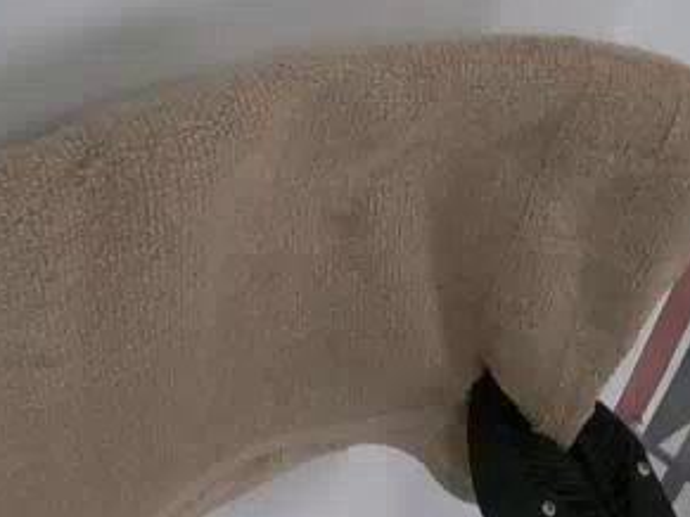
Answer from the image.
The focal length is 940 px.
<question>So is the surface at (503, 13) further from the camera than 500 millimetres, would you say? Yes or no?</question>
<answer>No.</answer>
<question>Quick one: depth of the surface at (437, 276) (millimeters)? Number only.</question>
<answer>306</answer>
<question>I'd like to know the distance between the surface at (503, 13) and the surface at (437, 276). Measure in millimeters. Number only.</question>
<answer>93</answer>
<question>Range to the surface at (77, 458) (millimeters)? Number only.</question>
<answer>253</answer>
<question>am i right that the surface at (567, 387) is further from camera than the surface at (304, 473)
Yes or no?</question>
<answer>No.</answer>
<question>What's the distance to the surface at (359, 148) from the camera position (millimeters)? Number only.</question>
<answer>258</answer>
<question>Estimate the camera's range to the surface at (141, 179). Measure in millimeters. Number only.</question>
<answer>221</answer>
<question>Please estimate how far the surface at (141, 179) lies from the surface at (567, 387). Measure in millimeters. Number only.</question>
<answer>171</answer>
